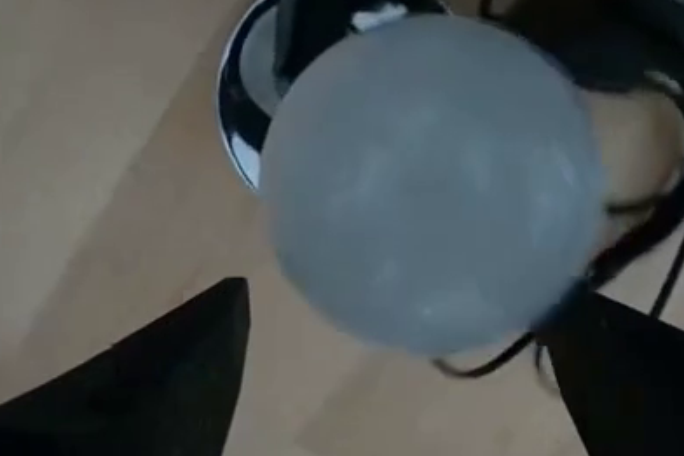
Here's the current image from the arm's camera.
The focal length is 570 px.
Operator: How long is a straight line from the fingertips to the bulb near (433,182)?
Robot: 3.0 centimeters
